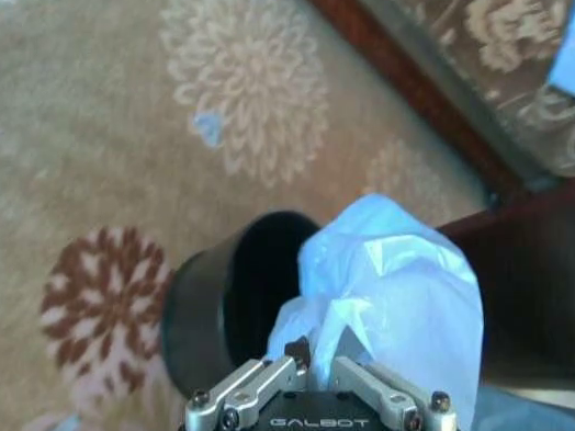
Depth order question: does pixel (x=159, y=247) come after pixel (x=289, y=93) going away from the camera? (Y/N)
N
Compute the depth of pixel (x=514, y=44) in camera coordinates. Roughly is fine. Don't use digits.
Seventy-seven centimetres
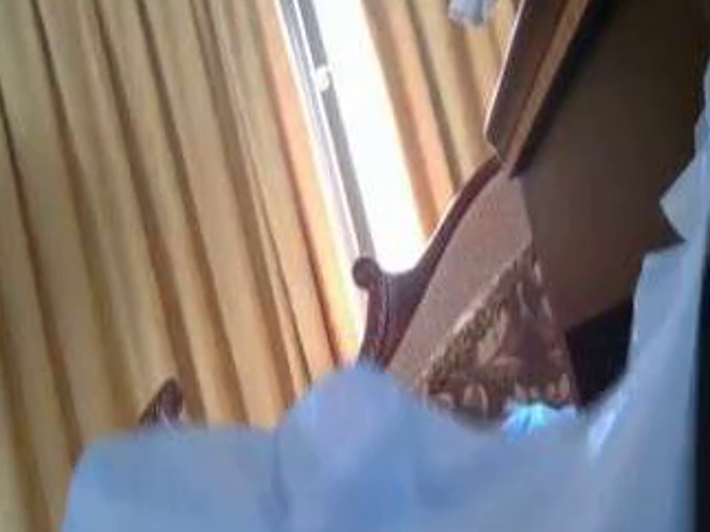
Compute the depth of pixel (x=306, y=205) in camera coordinates. Roughly is fine. Don't use digits.
Two hundred fifty-three centimetres
